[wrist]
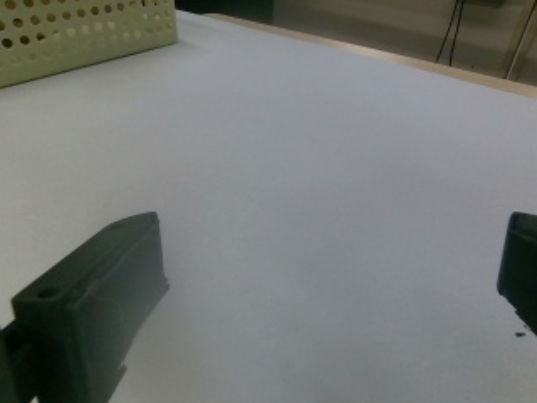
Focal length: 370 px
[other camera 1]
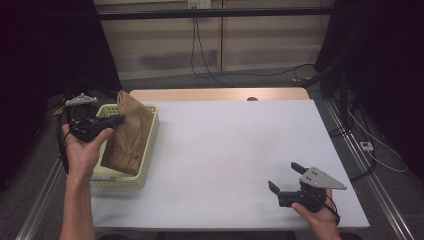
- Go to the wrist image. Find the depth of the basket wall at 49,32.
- About 0.376 m.
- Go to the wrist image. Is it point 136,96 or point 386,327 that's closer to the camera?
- Should be point 386,327.
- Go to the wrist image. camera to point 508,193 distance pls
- The camera is 0.231 m from point 508,193.
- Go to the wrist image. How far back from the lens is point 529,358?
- Close to 0.147 m.
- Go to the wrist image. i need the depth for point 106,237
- Close to 0.077 m.
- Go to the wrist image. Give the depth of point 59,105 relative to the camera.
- It's roughly 0.344 m from the lens.
